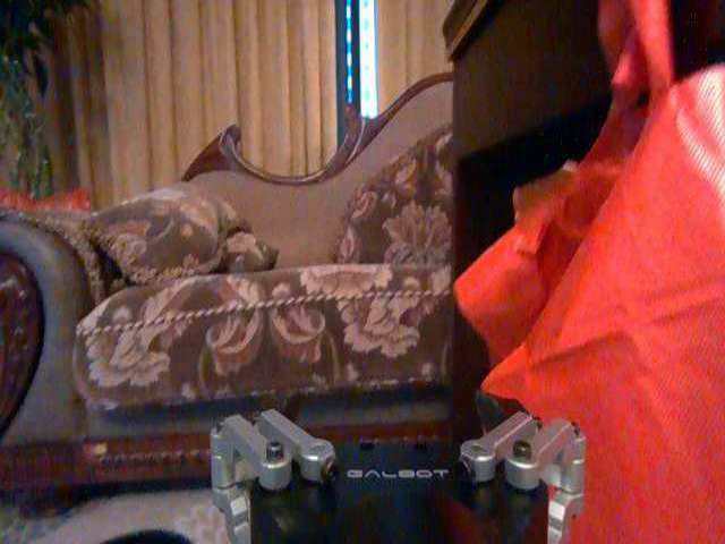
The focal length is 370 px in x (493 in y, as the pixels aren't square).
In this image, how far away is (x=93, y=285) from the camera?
0.96 m

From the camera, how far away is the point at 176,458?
971 millimetres

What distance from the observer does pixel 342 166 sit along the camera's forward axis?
1.84 meters

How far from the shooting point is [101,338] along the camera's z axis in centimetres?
86.2

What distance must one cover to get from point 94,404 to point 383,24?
7.080 feet

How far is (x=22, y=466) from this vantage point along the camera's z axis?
93.9 cm

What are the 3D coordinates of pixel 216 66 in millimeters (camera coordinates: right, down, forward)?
(-924, -983, 2254)

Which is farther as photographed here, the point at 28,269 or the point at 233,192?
the point at 233,192

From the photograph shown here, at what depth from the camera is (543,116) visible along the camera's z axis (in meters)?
0.34

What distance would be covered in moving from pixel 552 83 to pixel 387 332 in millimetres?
631

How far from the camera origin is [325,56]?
2.27 m

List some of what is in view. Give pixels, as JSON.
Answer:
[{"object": "red bag", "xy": [616, 282]}]

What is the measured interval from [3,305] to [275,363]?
67.5cm

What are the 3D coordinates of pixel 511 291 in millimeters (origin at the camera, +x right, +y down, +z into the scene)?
(109, 7, 277)

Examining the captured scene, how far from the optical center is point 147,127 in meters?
2.29

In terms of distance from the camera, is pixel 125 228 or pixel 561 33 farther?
pixel 125 228

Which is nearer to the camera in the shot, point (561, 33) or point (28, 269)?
point (561, 33)

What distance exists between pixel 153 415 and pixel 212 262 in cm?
36.8
